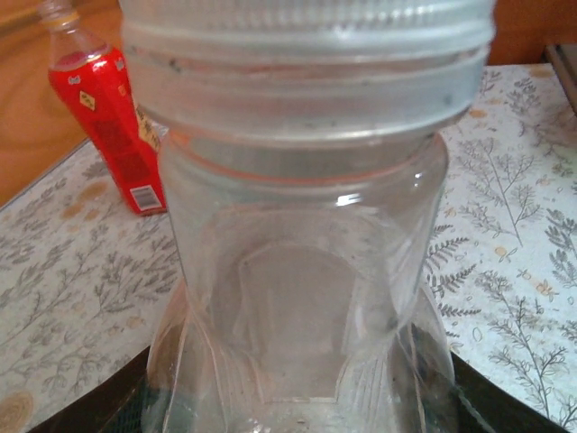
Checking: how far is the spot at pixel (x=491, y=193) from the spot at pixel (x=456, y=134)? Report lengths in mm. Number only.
110
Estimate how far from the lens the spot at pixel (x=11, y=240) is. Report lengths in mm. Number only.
429
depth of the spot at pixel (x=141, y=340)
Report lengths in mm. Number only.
290
